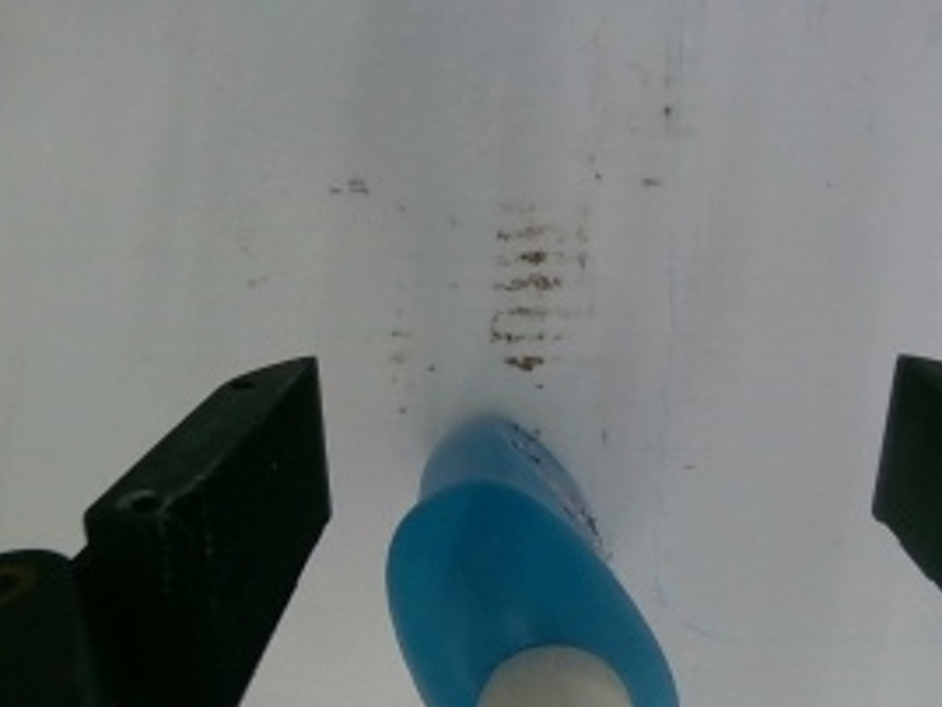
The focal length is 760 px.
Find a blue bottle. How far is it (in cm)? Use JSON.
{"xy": [534, 659], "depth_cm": 15.2}
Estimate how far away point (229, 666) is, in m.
0.07
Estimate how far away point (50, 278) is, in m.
0.32
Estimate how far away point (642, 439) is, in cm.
33.3
